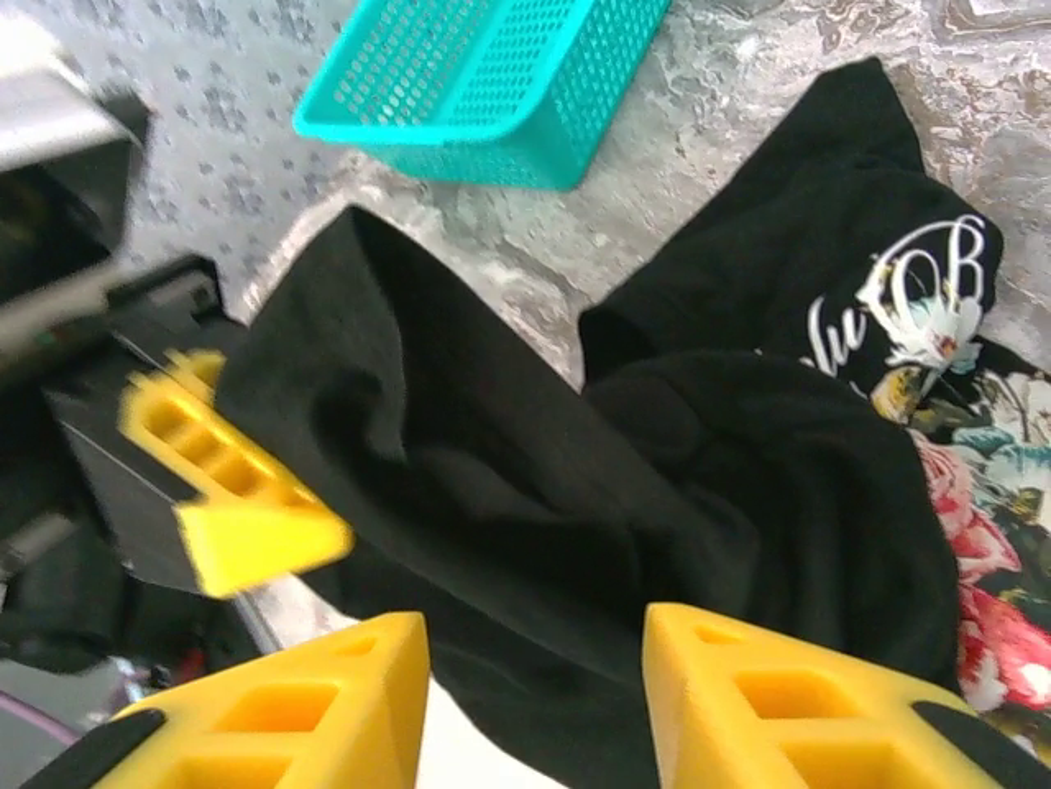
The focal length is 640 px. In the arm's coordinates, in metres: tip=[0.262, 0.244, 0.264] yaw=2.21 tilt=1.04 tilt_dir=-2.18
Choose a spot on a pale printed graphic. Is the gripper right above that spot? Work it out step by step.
Pale printed graphic: pixel (940, 303)
Going straight down, the gripper lands at: (805, 711)
Offset right in the picture: about 0.097 m
Offset up in the picture: about 0.149 m
Picture right, in the arm's axes = (cos(yaw), sin(yaw)) = (cos(2.21), sin(2.21)) = (-0.597, 0.803)
Picture up, in the arm's axes = (-sin(yaw), cos(yaw)) = (-0.803, -0.597)
Move = offset right * picture right + offset up * picture up = 0.097 * (-0.597, 0.803) + 0.149 * (-0.803, -0.597) = (-0.178, -0.011) m
Goal = tip + move = (0.262, 0.244) + (-0.178, -0.011) = (0.084, 0.233) m
Length of the move = sqrt((-0.178)^2 + (-0.011)^2) = 0.178 m
Lined up (within 0.02 m)? 0.178 >= 0.02, so no
